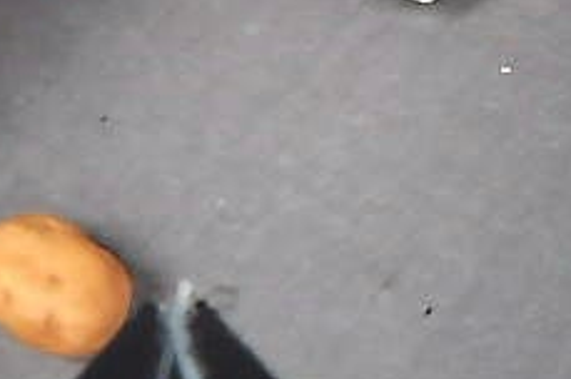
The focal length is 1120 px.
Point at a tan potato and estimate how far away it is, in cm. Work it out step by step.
Pixel: (36, 275)
Opposite edges: (12, 334), (82, 231)
Span in the image = sqrt((82 - 12)^2 + (334 - 231)^2) = 125 px
True span ≈ 6.0 cm
Depth = focal length * true span / span in the image = 1120 * 6.0 / 125 = 53.8 cm
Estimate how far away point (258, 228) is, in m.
0.603
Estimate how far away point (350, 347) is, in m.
0.559
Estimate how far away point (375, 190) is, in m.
0.607
